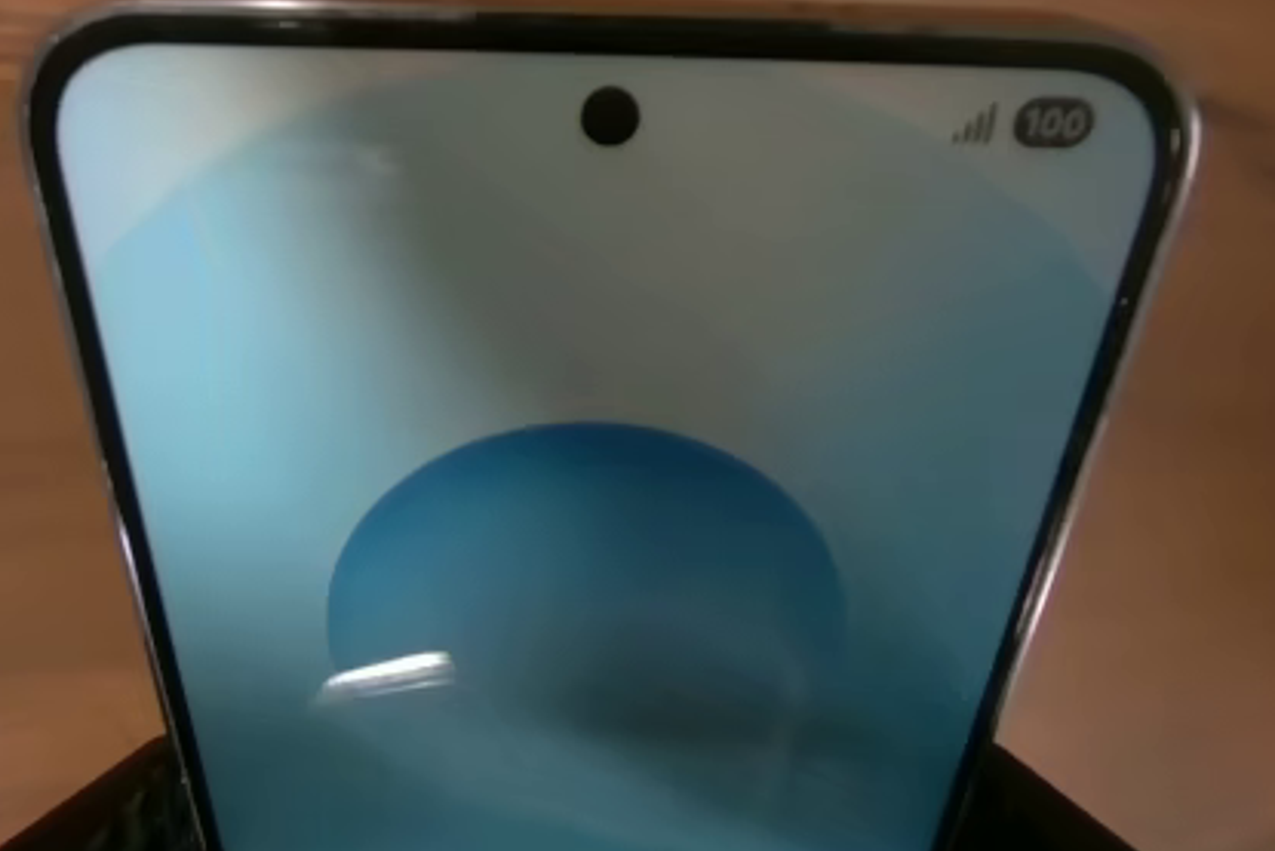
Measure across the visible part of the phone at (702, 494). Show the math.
Actual size: about 6.9 cm
Edges: (112, 494), (1070, 494)
Size in the image = 1070 - 112 = 958 px
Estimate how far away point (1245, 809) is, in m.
0.525
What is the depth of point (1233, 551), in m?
0.395
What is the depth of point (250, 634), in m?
0.075
